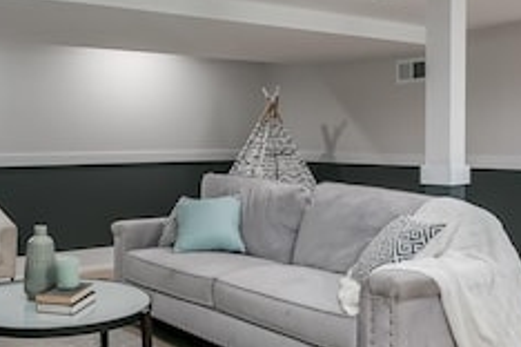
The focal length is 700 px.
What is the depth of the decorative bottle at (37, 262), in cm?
319.5
